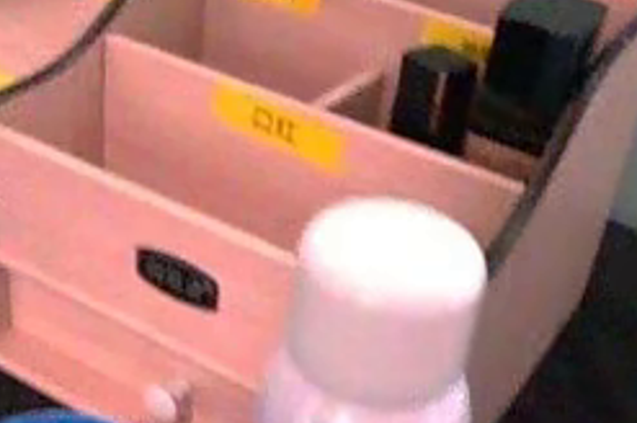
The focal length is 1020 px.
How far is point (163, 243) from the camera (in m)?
0.299
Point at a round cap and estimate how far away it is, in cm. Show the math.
Location: (390, 274)
Edges: (372, 404), (402, 202)
Size in pixels = √((402 − 372)² + (404 − 202)²) = 204 px
Physical size ≈ 3.8 cm
Depth = focal length × physical size / size in pixels = 1020 × 3.8 / 204 = 19.0 cm
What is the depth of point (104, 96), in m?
0.366
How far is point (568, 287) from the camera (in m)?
0.396
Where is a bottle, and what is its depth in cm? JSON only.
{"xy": [362, 416], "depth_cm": 18.9}
